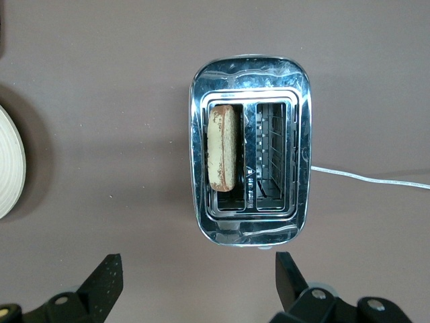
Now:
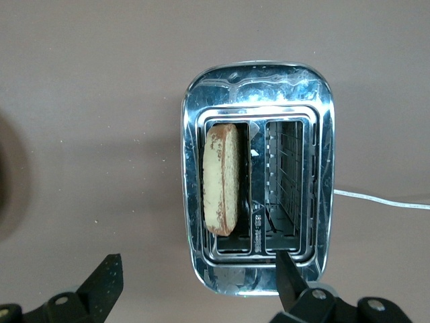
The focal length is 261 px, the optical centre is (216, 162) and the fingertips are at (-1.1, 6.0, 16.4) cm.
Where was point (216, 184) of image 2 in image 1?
[218, 149]
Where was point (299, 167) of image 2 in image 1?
[284, 140]
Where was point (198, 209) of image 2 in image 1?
[202, 174]
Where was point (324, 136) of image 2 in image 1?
[303, 114]
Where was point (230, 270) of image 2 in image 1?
[228, 224]
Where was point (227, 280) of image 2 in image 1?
[225, 232]
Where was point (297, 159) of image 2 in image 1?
[283, 134]
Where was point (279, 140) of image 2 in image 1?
[270, 124]
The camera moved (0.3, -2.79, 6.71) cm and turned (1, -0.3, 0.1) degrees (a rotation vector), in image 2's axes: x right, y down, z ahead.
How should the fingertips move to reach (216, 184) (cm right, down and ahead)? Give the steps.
Match in image 1: (218, 149)
Lens distortion: small
Corrected for the turn = (218, 149) rotated by (-1, 0.3, -0.1) degrees = (219, 154)
Shift in y = 154 - 184 = -30 px
Pixels from centre = 154 - 162 = -8 px
Depth = (focal length * move down - pixels from centre * move ahead) / shift = (261 * (-2.79) - (-8) * 6.71) / (-30) = (-728.19 - (-53.68)) / (-30) = -674.51 / (-30) = 22.5 cm
Right of the camera = (x - centre x) * depth / focal length = (216 - 216) * 22.5 / 261 = 0.0 cm
Down from the camera = (y - centre y) * depth / focal length = (184 - 162) * 22.5 / 261 = 1.9 cm
Offset = (right, down, depth) - fingertips = (0.0, 1.9, 22.5) - (-1.1, 6.0, 16.4) = (1.1, -4.1, 6.1) cm
Would the fingertips close on that exact spot? no
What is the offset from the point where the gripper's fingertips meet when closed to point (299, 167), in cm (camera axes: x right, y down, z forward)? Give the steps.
Match in image 1: (284, 140)
Lens distortion: small
Corrected for the turn = (284, 140) rotated by (-1, 0.3, -0.1) degrees = (285, 144)
Shift in y = 144 - 167 = -23 px
Pixels from centre = 144 - 162 = -18 px
Depth = (focal length * move down - pixels from centre * move ahead) / shift = (261 * (-2.79) - (-18) * 6.71) / (-23) = (-728.19 - (-120.78)) / (-23) = -607.41 / (-23) = 26.4 cm
Right of the camera = (x - centre x) * depth / focal length = (299 - 216) * 26.4 / 261 = 8.4 cm
Down from the camera = (y - centre y) * depth / focal length = (167 - 162) * 26.4 / 261 = 0.5 cm
Offset = (right, down, depth) - fingertips = (8.4, 0.5, 26.4) - (-1.1, 6.0, 16.4) = (9.5, -5.5, 10.0) cm
Would the fingertips close on that exact spot? no
